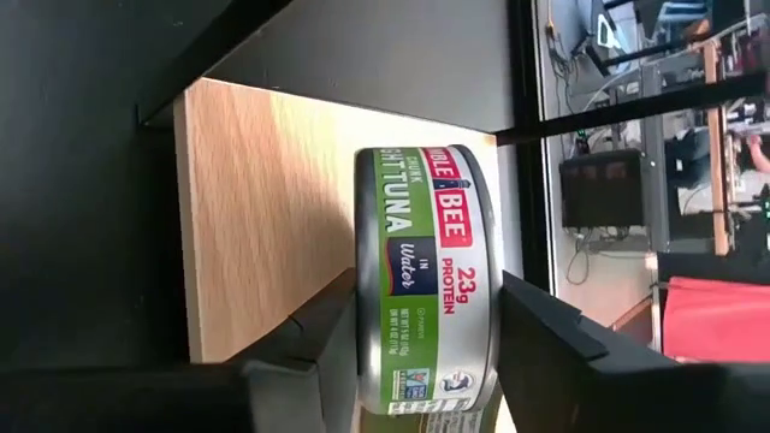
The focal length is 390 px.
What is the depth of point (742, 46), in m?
2.667
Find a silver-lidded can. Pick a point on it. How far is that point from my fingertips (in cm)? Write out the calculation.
Where the fingertips would meet: at (430, 285), depth ~ 10.9 cm
Silver-lidded can: at (428, 271), depth ~ 8.8 cm
Forward = object depth - fingertip depth = 8.8 - 10.9 = -2.1 cm
Right of the fingertips ~ -0.2 cm
Down from the fingertips ~ -0.7 cm
Distance = sqrt(forward**2 + right**2 + down**2) = sqrt((-2.1)**2 + (-0.2)**2 + (-0.7)**2) = 2.2 cm
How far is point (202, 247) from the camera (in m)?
0.131
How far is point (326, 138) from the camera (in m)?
0.170
